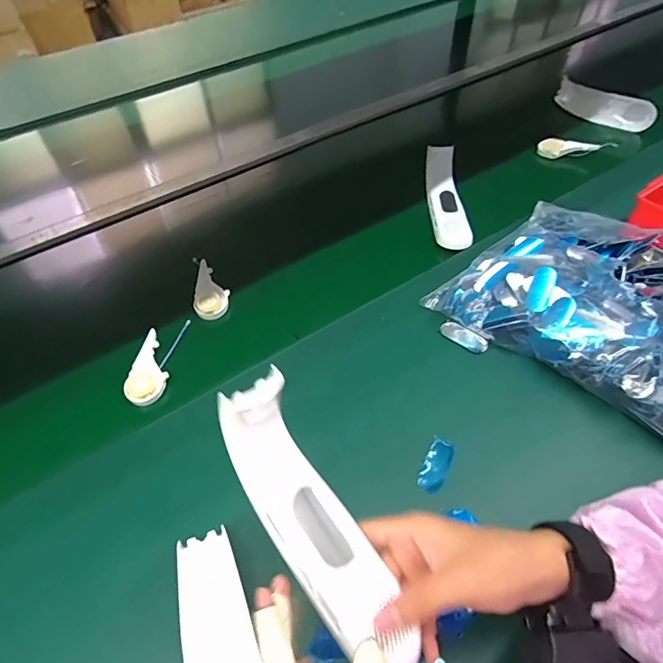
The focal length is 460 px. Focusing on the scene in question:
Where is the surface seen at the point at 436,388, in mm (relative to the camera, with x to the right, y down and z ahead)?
(129, 71, 566)

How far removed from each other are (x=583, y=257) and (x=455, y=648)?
0.452 meters

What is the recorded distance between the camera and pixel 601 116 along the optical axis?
874 mm

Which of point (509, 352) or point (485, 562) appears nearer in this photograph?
point (485, 562)

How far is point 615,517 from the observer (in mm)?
335

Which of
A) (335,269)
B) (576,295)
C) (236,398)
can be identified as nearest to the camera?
(236,398)

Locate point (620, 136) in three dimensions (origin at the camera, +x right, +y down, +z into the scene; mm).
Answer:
(544, -367, 883)

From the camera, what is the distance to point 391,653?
0.276m

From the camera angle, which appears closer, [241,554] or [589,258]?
[241,554]

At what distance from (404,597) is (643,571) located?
170mm

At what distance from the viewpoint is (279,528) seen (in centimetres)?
29.1

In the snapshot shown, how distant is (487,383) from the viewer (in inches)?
21.49

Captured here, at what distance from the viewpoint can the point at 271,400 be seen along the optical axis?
281 millimetres

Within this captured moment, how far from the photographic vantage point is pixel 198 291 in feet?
2.030

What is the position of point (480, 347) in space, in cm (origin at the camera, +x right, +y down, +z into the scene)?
(17.5, 1.9, 54.1)

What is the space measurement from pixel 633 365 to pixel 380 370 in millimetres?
266

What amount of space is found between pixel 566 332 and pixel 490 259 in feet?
0.467

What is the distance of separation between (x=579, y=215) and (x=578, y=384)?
260 mm

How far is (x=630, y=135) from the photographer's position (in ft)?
2.853

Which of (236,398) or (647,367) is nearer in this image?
(236,398)

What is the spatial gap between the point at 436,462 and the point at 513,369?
15.7 centimetres

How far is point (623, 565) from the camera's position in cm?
31.1

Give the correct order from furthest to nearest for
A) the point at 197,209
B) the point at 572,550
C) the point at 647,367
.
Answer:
the point at 197,209
the point at 647,367
the point at 572,550
